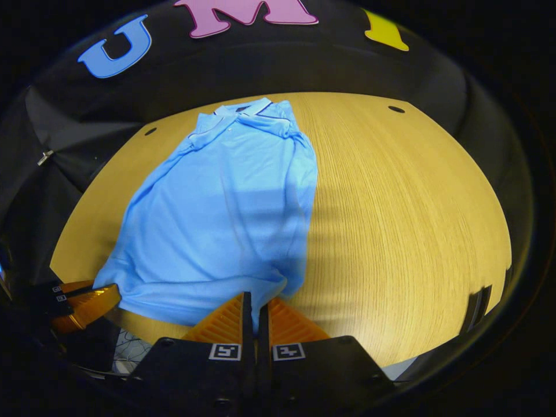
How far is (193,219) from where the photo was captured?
22.2cm

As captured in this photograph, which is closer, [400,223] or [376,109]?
[400,223]

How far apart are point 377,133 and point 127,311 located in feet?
1.739

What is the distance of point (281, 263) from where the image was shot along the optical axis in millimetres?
174

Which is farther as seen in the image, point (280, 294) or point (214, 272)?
point (214, 272)

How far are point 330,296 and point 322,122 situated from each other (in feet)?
1.177

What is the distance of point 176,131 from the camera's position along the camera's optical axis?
0.441 metres

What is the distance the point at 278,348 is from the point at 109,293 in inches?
8.05

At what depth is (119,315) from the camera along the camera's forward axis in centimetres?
13.3

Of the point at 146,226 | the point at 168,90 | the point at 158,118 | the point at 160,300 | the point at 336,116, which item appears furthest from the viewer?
the point at 158,118

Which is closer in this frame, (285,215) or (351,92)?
(285,215)

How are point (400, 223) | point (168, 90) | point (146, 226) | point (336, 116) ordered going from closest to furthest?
point (400, 223)
point (146, 226)
point (336, 116)
point (168, 90)

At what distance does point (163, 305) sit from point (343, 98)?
66.6cm

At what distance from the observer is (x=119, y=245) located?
20.1cm

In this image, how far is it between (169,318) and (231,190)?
0.650 feet

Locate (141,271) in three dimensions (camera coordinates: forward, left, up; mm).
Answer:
(175, 170, -92)

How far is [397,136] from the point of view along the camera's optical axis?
297 mm

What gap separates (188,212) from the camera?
9.07 inches

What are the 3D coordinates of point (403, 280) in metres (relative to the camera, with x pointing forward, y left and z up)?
(0.146, -0.133, -0.081)

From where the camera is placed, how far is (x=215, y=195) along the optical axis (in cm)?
24.4

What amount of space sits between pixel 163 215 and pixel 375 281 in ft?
0.927

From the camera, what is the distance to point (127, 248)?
198 mm

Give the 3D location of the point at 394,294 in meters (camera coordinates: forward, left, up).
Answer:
(0.140, -0.120, -0.094)
